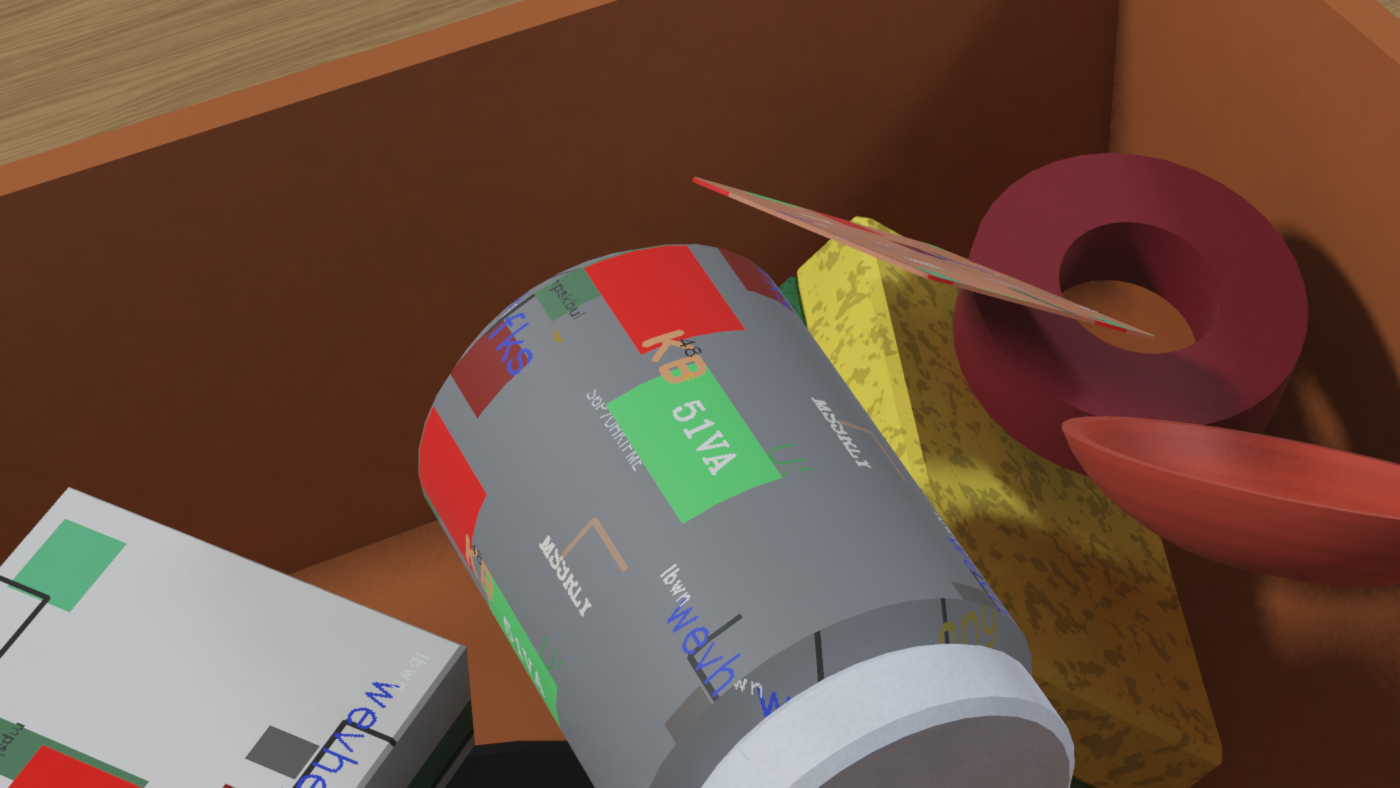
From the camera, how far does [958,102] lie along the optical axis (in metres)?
0.77

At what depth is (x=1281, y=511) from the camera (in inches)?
23.91

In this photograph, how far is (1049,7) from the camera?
77.0cm

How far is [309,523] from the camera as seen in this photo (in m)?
0.75

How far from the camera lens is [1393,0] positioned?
237.1cm

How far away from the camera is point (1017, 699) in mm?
543

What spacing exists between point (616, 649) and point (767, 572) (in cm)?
2.7

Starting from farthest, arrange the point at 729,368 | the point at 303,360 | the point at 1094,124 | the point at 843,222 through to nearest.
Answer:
the point at 1094,124, the point at 303,360, the point at 843,222, the point at 729,368

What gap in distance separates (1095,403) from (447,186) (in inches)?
5.34

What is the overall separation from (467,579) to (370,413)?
0.137 ft

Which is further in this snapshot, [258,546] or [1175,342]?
[1175,342]

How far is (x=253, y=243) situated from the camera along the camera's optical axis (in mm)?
702

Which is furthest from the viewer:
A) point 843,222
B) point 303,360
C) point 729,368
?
point 303,360

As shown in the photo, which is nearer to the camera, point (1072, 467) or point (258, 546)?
point (1072, 467)

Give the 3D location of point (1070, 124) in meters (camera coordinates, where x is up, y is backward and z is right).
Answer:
(0.059, -0.794, 0.081)

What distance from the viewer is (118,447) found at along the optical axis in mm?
716

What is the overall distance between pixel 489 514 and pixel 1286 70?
225mm

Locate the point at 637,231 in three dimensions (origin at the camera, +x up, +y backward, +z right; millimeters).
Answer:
(34, -750, -13)

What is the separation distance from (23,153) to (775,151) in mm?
1585

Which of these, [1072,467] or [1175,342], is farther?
[1175,342]

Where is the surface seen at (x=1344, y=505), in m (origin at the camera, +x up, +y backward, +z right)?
(-0.021, -0.676, 0.120)

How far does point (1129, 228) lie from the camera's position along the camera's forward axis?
71.5 centimetres

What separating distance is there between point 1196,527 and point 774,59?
0.17 m
